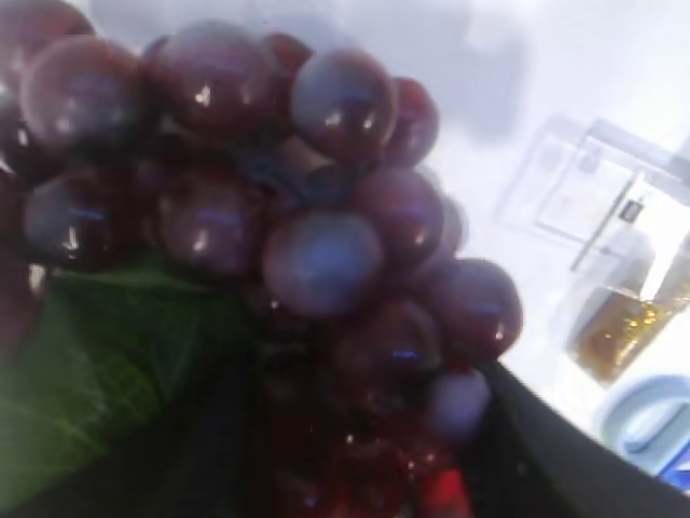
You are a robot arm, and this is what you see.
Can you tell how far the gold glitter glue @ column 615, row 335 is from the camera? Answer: 14.9 centimeters
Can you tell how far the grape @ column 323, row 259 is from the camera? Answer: 8.2 centimeters
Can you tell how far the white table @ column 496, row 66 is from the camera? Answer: 12.1 centimeters
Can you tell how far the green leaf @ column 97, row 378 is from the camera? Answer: 9.2 centimeters
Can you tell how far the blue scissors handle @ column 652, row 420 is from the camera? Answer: 18.0 centimeters
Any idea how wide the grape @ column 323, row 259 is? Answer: 1.9 centimeters
